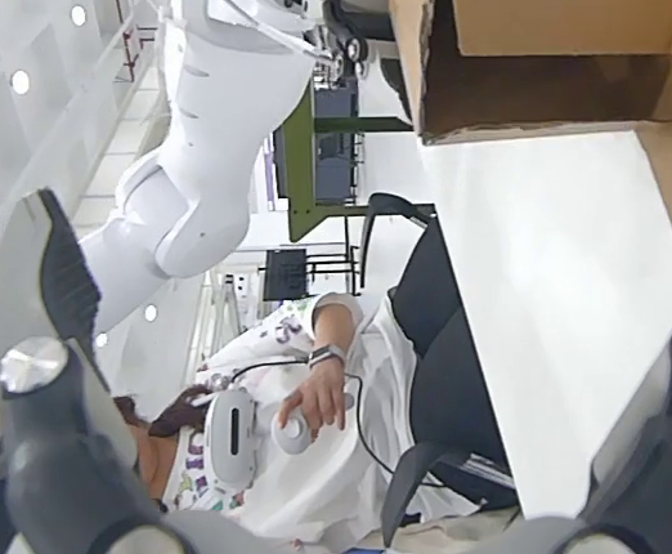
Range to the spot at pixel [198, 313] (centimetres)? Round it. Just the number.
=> 616
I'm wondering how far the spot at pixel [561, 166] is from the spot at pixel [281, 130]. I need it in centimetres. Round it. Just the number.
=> 82
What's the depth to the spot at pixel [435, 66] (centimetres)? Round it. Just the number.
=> 18
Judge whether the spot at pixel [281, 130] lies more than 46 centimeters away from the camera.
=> Yes.
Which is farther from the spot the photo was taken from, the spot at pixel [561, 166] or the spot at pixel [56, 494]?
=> spot at pixel [561, 166]
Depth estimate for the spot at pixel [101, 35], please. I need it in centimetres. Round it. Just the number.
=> 653
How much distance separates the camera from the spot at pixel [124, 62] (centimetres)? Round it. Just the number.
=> 675
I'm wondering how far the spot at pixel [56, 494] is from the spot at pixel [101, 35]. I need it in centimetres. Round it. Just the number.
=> 741
